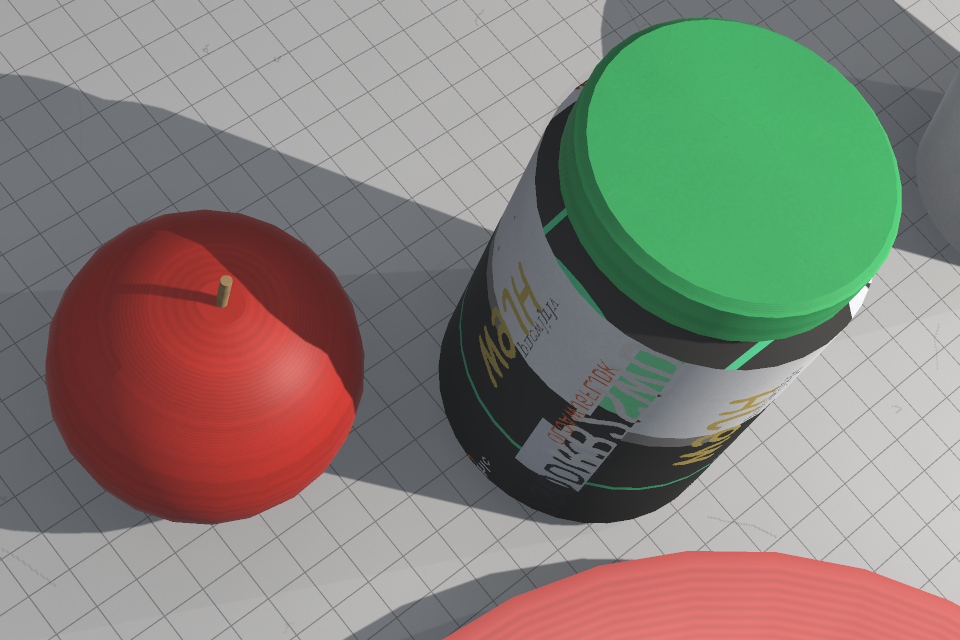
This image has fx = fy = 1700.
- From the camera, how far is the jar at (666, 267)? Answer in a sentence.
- The camera sees the jar at (666, 267) at a depth of 322 mm.
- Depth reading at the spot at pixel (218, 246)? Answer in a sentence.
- From the viewpoint of this photo, the spot at pixel (218, 246) is 365 mm away.
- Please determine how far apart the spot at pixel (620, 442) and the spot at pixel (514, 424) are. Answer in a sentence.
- From the spot at pixel (620, 442) to the spot at pixel (514, 424) it is 29 mm.
